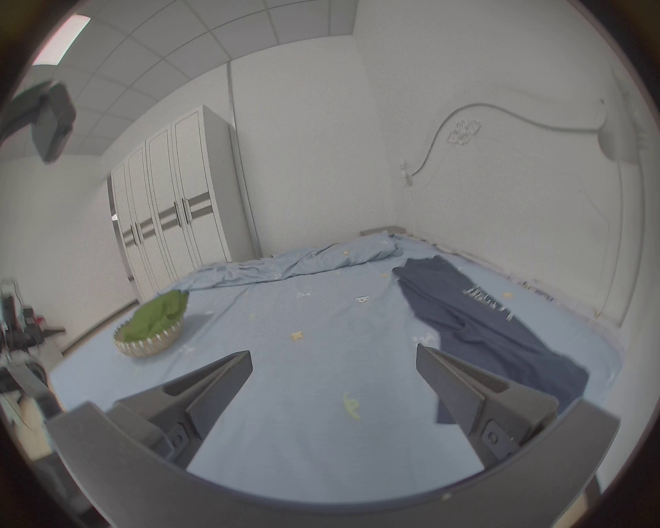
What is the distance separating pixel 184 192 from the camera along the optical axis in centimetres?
126.5

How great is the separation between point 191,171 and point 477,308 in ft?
6.644

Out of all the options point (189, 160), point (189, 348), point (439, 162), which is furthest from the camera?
point (189, 160)

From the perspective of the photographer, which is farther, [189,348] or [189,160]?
[189,160]

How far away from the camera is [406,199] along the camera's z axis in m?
1.286

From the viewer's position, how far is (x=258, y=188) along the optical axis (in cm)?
175.5

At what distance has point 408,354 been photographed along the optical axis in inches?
12.29

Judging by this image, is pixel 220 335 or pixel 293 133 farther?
pixel 293 133

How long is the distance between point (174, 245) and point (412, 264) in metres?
2.015

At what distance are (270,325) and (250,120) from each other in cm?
214.3

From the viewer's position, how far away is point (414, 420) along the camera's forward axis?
0.617 ft

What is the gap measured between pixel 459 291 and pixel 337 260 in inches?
22.61

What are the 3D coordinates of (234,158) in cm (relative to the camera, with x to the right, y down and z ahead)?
(-103.5, -116.2, 163.2)

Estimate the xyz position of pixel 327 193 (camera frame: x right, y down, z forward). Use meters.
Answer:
(-0.022, -0.745, 1.780)

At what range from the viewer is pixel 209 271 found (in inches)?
41.21

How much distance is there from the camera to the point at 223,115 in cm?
144.5

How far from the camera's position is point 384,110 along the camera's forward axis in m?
1.296

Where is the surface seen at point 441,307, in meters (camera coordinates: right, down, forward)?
(0.295, 0.112, 0.413)

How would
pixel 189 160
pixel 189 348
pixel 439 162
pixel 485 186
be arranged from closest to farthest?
pixel 189 348 → pixel 485 186 → pixel 439 162 → pixel 189 160

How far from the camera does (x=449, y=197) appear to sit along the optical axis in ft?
2.495

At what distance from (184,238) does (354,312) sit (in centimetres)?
174.1

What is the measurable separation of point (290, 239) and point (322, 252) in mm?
1032

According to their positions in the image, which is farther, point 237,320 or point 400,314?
point 237,320
